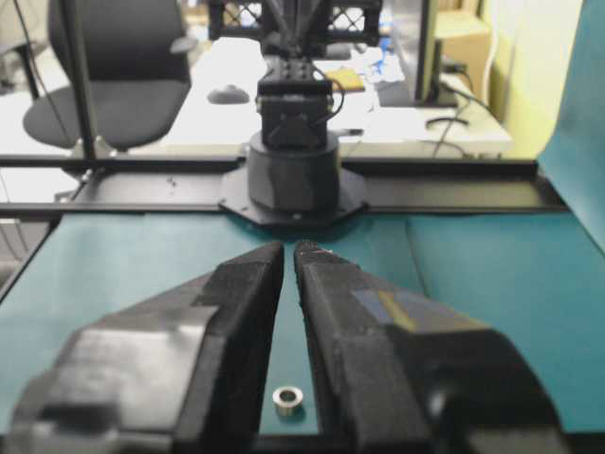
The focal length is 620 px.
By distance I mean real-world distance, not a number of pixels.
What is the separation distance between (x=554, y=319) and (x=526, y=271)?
8.2 centimetres

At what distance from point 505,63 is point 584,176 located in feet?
4.39

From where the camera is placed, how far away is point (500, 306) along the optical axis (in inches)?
23.26

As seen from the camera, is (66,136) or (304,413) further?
(66,136)

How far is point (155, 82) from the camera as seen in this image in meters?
1.93

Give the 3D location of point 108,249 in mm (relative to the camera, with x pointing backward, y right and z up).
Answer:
(-679, -214, -25)

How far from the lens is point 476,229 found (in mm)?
718

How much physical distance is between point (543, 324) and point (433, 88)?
2.502 feet

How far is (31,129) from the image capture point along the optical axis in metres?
1.67

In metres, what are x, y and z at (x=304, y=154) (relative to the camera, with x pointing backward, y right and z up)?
(-0.633, 0.002, 0.074)

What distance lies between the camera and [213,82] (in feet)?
4.28

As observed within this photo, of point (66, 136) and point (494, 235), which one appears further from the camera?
point (66, 136)

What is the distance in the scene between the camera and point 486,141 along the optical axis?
1.05 metres

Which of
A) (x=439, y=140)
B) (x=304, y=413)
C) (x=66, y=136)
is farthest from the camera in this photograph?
(x=66, y=136)

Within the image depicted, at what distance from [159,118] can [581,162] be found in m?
1.21

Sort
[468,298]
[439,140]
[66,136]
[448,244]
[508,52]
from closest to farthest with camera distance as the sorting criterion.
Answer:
1. [468,298]
2. [448,244]
3. [439,140]
4. [66,136]
5. [508,52]

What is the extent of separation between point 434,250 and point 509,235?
9.8cm

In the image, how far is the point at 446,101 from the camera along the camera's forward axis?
1.20 metres

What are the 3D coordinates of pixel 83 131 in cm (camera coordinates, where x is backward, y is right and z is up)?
(-84.8, -30.1, 13.2)

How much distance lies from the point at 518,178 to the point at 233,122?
51.0 cm

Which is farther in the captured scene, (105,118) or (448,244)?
(105,118)

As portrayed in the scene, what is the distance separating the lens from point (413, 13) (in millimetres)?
1147

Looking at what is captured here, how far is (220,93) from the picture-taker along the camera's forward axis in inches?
47.25
